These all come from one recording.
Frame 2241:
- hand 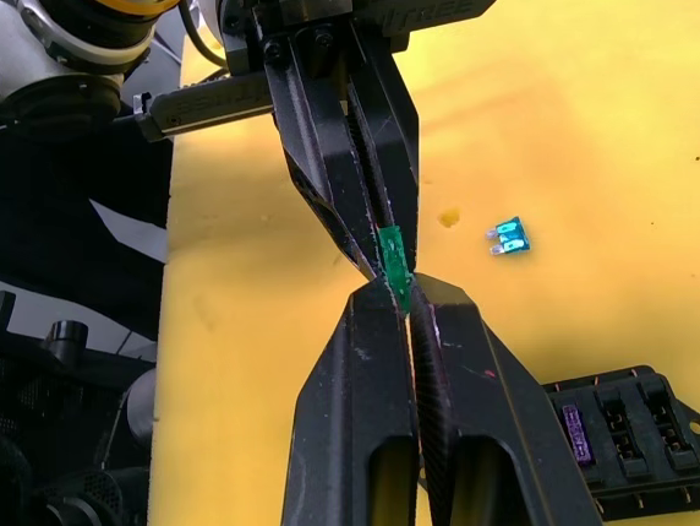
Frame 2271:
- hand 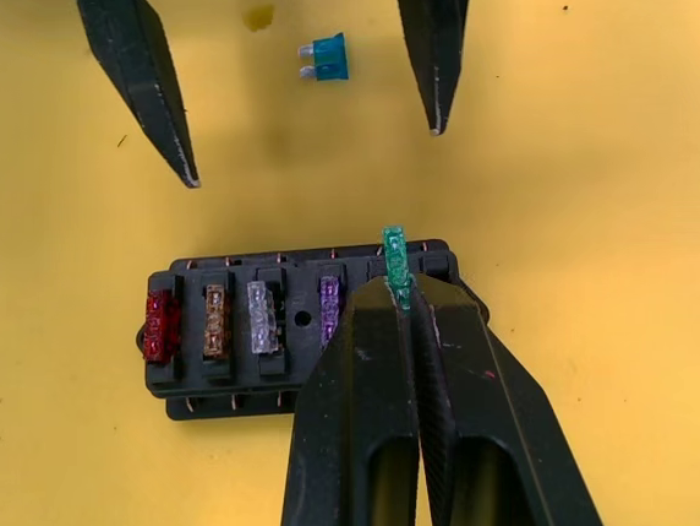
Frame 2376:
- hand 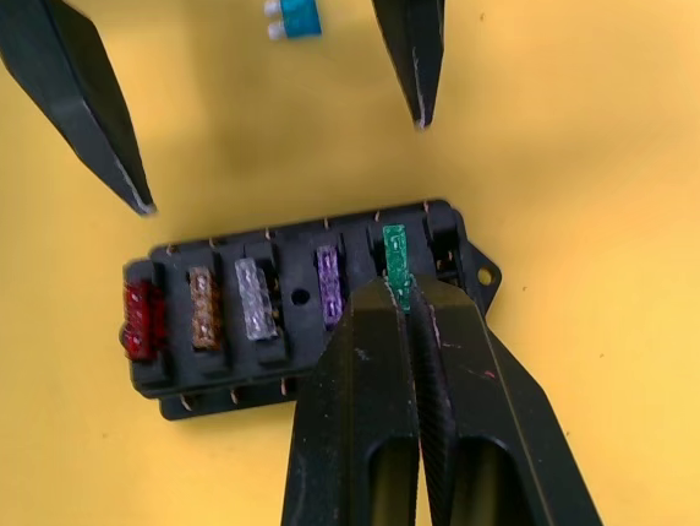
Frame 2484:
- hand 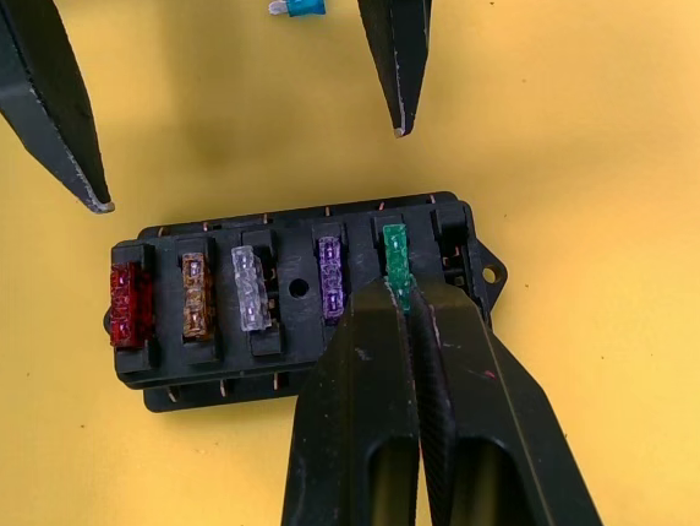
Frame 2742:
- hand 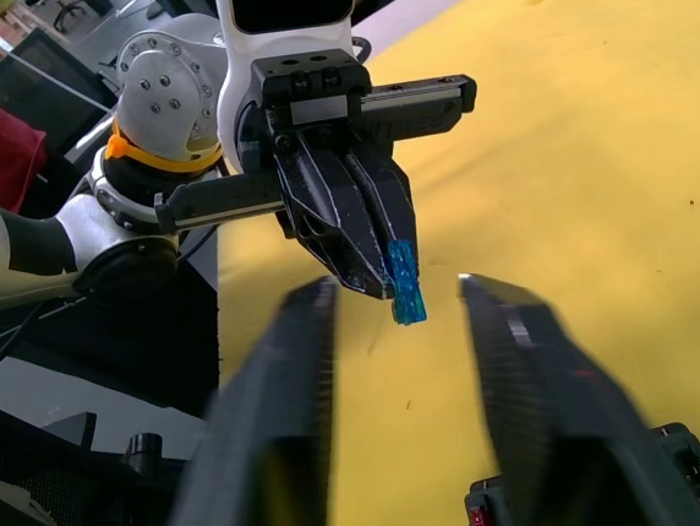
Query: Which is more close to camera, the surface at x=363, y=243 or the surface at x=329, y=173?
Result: the surface at x=363, y=243
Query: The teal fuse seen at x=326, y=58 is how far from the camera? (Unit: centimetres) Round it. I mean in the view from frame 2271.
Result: 18 centimeters
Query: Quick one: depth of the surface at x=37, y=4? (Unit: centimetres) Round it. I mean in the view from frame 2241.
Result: 22 centimeters
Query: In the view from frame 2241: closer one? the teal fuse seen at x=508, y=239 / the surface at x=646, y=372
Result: the surface at x=646, y=372
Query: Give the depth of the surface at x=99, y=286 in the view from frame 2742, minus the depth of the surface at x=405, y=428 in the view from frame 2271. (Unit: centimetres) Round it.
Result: 25 centimeters
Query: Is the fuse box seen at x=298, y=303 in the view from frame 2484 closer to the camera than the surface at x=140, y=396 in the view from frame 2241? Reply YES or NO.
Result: YES
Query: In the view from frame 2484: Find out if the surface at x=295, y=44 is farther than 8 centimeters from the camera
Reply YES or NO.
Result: YES
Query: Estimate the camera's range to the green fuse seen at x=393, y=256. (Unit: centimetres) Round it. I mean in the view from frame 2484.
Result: 11 centimeters
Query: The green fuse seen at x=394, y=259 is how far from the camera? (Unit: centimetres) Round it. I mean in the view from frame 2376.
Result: 11 centimeters
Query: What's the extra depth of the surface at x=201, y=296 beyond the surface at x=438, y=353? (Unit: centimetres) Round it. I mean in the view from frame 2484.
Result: 4 centimeters
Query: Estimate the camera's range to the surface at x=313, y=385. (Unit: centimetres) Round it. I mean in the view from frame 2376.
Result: 7 centimeters
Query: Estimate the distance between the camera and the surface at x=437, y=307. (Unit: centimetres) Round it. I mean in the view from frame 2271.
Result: 8 centimeters
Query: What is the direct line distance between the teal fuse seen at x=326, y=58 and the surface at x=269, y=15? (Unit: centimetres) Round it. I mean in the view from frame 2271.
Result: 3 centimeters
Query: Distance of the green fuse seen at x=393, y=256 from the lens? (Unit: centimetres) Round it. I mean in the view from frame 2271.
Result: 10 centimeters
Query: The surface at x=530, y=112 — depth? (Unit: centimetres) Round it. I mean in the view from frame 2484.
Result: 15 centimeters
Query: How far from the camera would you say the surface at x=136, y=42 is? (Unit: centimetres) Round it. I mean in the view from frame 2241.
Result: 24 centimeters
